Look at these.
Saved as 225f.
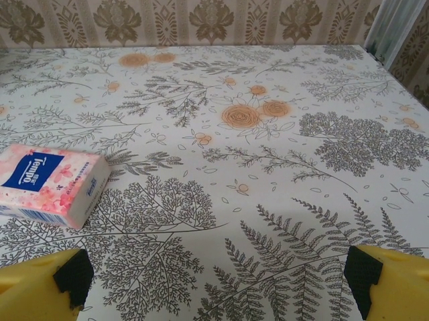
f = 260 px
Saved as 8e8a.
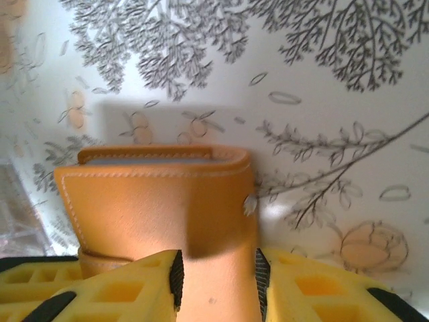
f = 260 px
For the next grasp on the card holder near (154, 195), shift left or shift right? I'm going with left.
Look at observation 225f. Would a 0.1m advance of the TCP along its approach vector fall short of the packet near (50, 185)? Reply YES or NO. NO
